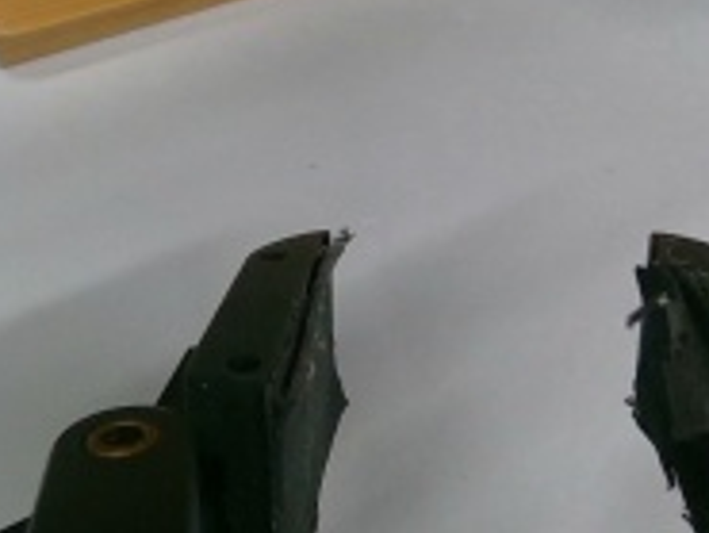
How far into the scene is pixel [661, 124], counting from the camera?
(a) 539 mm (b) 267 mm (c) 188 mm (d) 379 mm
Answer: c
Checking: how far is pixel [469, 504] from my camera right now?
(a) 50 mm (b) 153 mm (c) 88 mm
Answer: b
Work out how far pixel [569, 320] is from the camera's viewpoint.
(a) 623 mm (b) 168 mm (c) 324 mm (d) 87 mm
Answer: b
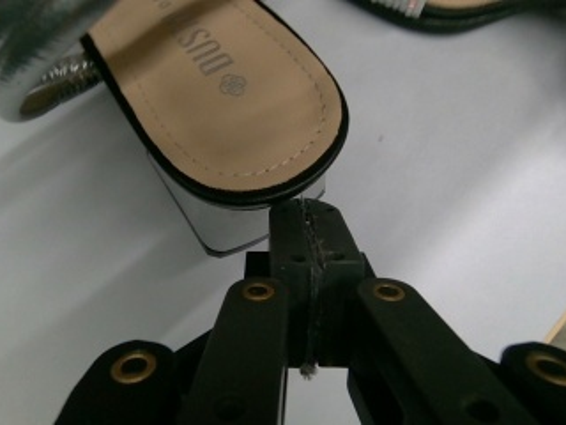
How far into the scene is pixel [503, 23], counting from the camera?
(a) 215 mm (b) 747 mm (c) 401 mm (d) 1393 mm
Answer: a
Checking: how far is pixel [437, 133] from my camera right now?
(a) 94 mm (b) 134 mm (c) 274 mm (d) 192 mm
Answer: d
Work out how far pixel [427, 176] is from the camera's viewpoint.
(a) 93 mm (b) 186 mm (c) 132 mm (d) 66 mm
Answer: b
